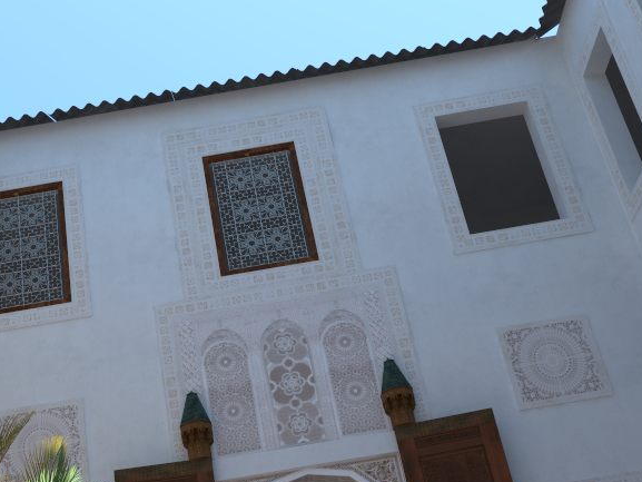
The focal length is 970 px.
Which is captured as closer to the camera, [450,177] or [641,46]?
[641,46]

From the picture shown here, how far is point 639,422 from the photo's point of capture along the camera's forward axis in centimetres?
579

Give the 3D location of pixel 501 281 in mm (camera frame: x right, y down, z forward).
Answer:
(1129, 259, 6285)

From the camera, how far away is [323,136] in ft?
22.6

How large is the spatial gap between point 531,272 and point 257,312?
1744mm

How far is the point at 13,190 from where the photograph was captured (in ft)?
21.9

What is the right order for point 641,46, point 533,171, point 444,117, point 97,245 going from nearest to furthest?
1. point 641,46
2. point 97,245
3. point 444,117
4. point 533,171

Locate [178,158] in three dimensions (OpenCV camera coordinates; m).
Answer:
(-0.99, -0.57, 6.80)

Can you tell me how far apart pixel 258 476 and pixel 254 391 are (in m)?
0.54

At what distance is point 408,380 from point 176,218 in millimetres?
1907

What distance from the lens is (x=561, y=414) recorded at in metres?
5.81

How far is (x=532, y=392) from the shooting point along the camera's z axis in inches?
231

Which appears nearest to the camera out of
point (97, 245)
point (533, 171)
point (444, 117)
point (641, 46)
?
point (641, 46)

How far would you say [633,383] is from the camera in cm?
592

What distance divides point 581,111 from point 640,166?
0.65 meters

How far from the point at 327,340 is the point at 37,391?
1842 millimetres

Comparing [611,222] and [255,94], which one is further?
[255,94]

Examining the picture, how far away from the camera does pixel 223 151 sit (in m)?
6.83

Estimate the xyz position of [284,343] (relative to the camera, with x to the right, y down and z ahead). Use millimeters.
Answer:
(-228, 637, 6052)

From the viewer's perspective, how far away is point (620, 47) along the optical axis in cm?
627

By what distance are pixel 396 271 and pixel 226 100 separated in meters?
1.83

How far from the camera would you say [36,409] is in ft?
19.1
